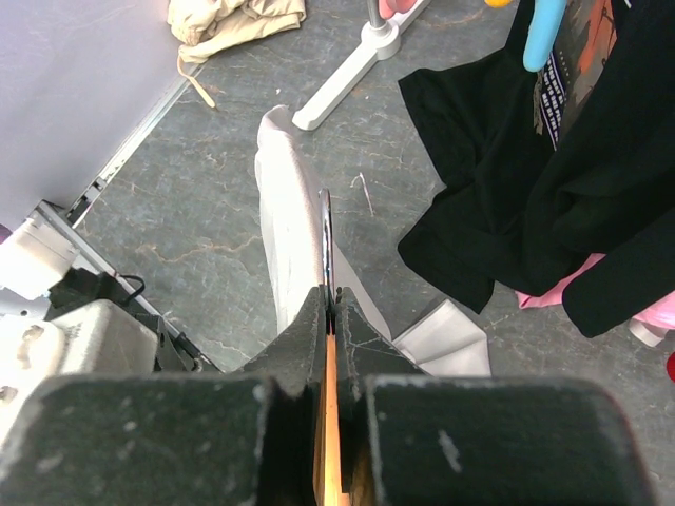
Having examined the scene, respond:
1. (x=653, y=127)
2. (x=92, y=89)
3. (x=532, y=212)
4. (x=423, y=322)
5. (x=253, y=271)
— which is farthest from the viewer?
(x=92, y=89)

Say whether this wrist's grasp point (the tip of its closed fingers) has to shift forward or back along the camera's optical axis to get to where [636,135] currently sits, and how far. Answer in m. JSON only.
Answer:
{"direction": "forward", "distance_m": 0.098}

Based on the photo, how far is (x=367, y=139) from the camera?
1.953 ft

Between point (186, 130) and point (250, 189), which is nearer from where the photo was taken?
point (250, 189)

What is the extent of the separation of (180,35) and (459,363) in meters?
0.657

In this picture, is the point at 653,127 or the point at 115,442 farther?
the point at 653,127

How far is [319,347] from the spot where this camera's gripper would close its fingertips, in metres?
0.058

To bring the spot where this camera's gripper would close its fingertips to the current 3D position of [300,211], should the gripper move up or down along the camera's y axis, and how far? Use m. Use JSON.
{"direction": "up", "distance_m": 0.039}

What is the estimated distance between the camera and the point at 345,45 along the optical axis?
64.5cm

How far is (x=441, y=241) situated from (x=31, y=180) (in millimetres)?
645

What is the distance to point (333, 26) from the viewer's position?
659mm

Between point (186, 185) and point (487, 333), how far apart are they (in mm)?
487

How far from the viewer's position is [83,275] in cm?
13.6

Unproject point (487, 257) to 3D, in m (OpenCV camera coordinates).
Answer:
(0.176, 0.004, 0.480)

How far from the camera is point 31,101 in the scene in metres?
0.592

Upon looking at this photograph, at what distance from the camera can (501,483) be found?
1.16 inches

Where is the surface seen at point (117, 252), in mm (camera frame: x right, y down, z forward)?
(-341, -3, 635)

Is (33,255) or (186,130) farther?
(186,130)

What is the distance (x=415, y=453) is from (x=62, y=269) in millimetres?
137

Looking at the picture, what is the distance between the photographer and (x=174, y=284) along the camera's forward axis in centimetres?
60.0

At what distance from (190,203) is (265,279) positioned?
0.178 m

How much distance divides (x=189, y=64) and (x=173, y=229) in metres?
0.300

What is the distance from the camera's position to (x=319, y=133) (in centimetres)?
61.4

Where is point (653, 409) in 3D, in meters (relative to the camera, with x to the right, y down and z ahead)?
(0.342, 0.168, 0.441)

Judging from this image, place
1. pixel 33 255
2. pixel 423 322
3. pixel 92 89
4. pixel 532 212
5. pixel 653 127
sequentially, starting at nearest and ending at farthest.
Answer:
pixel 33 255, pixel 653 127, pixel 532 212, pixel 423 322, pixel 92 89

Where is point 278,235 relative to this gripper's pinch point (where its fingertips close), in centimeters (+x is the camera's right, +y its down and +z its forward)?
(-2.9, -2.7, 6.5)

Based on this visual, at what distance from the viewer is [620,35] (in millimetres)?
238
